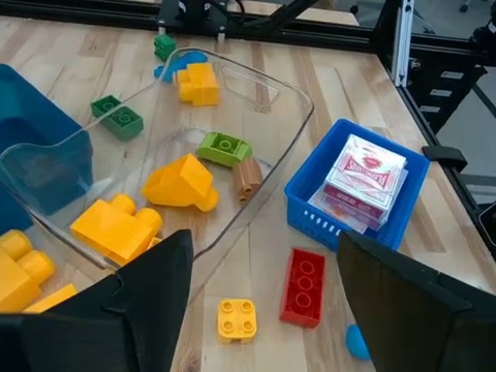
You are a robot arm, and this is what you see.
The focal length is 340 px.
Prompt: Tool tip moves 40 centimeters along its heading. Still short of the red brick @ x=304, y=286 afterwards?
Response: No.

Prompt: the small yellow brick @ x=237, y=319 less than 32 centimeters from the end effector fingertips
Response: Yes.

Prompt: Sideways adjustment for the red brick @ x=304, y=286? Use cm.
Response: right: 5

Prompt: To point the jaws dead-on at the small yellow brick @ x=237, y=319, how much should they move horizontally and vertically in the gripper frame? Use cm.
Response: left: 1, then down: 14

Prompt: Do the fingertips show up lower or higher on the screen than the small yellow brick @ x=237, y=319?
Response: Higher.

